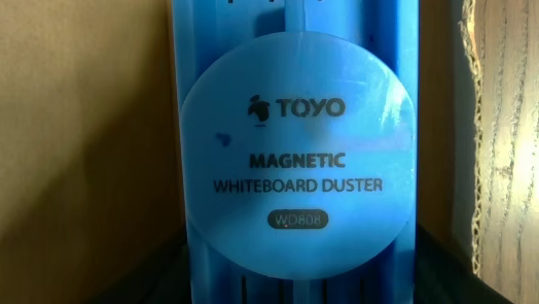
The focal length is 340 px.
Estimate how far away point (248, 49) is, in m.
0.068
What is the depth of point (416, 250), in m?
0.074
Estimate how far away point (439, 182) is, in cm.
16.5
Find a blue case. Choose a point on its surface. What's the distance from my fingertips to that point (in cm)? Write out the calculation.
Where the fingertips would meet: pixel (293, 238), depth ≈ 9.5 cm
Blue case: pixel (295, 2), depth ≈ 7.4 cm
Forward = object depth − fingertip depth = 7.4 − 9.5 = -2.1 cm
Right of the fingertips ≈ 0.1 cm
Down from the fingertips ≈ -6.0 cm
Distance = √(forward² + right² + down²) = √((-2.1)² + 0.1² + (-6.0)²) = 6.4 cm
